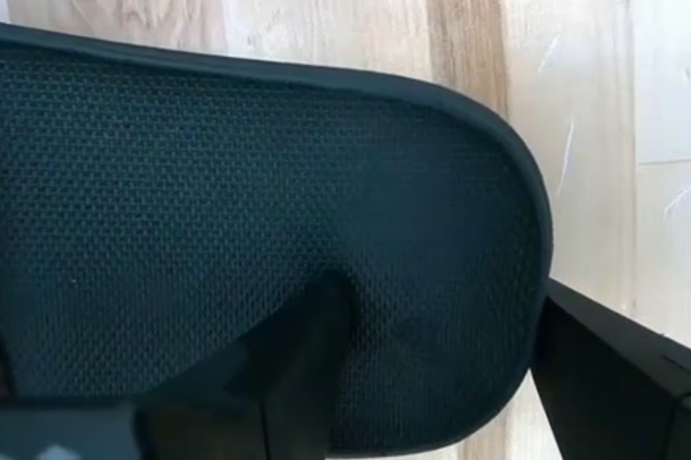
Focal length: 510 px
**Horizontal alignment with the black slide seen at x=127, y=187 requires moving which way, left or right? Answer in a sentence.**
With the gripper as reference, the black slide seen at x=127, y=187 sits to the left.

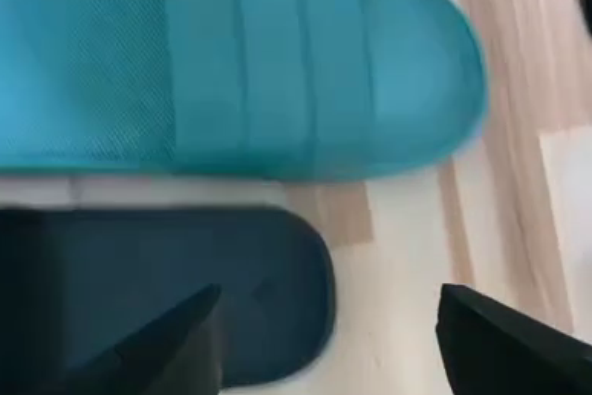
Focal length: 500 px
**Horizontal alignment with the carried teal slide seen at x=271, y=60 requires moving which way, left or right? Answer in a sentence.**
With the gripper as reference, the carried teal slide seen at x=271, y=60 sits to the left.

